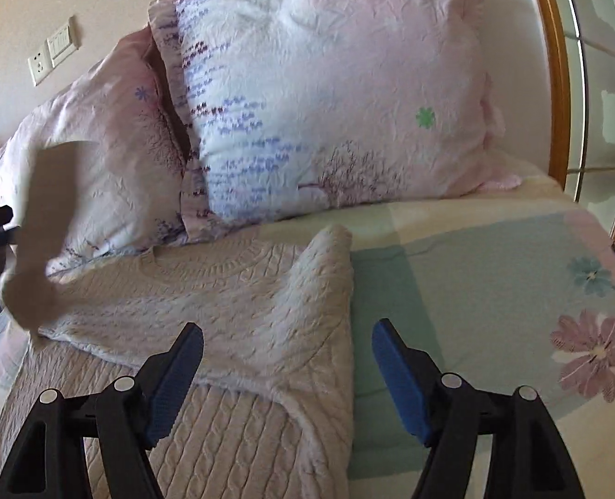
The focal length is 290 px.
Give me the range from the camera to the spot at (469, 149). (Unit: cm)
Its depth is about 29.5cm.
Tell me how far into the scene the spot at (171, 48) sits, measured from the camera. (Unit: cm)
30.4cm from the camera.
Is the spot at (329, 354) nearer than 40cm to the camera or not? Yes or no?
yes
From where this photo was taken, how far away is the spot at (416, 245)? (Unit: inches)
Around 11.4in.
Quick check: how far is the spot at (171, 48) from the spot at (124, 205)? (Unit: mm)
roughly 245mm
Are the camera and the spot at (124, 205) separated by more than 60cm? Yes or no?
no
